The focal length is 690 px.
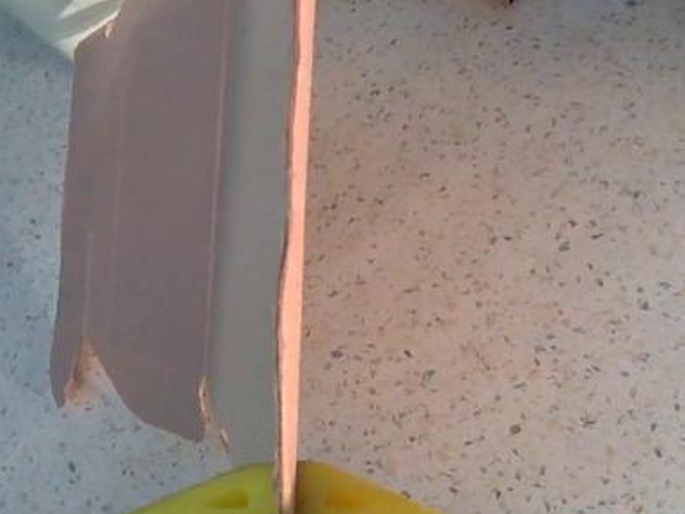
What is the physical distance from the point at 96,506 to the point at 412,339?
15.8 cm

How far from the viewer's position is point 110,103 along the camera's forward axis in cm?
34.2

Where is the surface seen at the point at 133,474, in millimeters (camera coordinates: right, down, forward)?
(-91, 95, 296)

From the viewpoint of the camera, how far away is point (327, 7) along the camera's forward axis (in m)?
0.35

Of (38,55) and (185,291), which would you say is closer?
(185,291)

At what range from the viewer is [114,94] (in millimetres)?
341

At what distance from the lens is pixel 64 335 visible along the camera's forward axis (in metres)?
0.34

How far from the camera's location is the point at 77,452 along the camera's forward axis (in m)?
0.31

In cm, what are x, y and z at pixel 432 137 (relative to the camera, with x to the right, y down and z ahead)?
(3.8, -5.2, 30.6)

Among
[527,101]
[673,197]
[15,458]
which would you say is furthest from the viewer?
[15,458]

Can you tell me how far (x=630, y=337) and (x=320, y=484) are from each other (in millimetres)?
197

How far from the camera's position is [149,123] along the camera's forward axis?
0.32 m

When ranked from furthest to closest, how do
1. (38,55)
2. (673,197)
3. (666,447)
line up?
1. (38,55)
2. (673,197)
3. (666,447)

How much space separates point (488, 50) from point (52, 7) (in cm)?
21.2

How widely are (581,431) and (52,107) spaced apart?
0.34m

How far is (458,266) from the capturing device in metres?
0.28

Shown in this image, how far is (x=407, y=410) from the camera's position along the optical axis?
267 mm

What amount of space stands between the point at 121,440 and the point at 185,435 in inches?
1.34

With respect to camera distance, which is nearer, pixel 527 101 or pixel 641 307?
pixel 641 307

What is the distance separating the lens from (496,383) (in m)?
0.26

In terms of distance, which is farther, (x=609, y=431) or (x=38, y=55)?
(x=38, y=55)

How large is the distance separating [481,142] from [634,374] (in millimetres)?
110

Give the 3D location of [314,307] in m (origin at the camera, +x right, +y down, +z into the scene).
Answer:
(-0.012, 0.021, 0.294)
